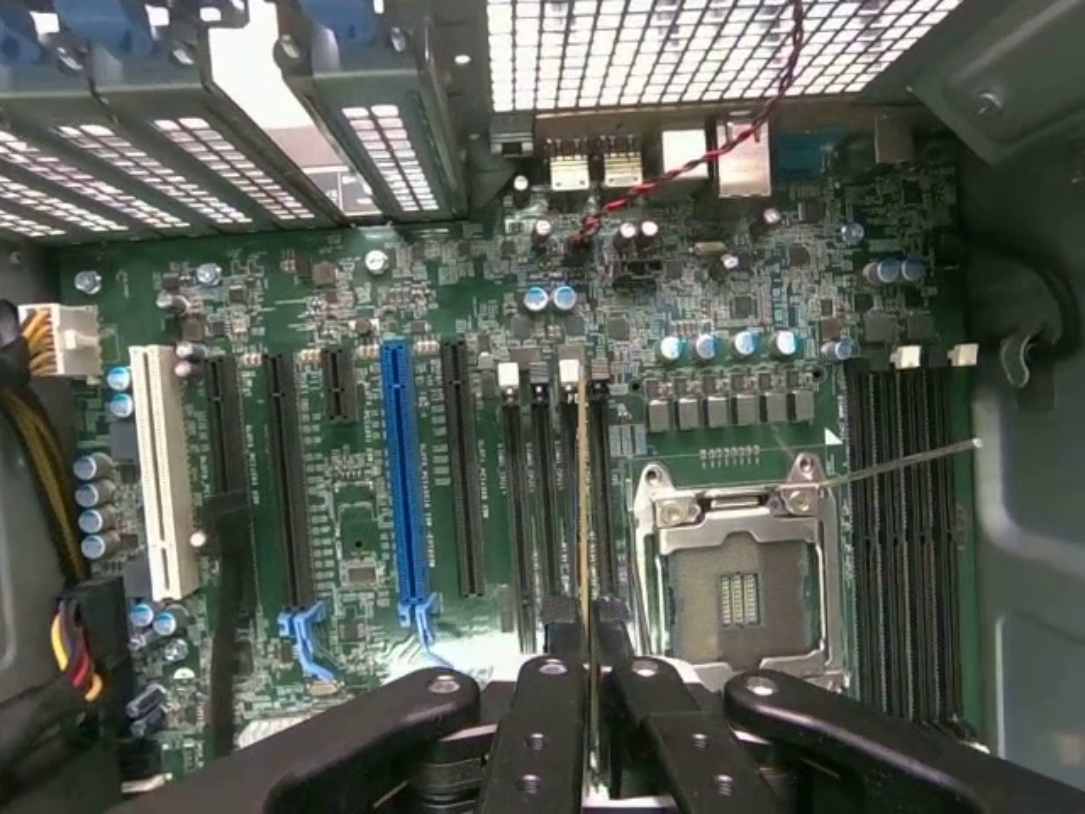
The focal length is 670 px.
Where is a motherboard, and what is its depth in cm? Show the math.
Location: (336, 433)
Edges: (86, 497), (969, 428)
Apparent span = √((969 - 86)² + (497 - 428)²) = 886 px
Real span ≈ 31.8 cm
Depth = focal length · real span / apparent span = 670 · 31.8 / 886 = 24.0 cm
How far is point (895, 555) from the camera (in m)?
0.244
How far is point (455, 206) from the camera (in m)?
0.224
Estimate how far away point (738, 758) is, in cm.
8.0
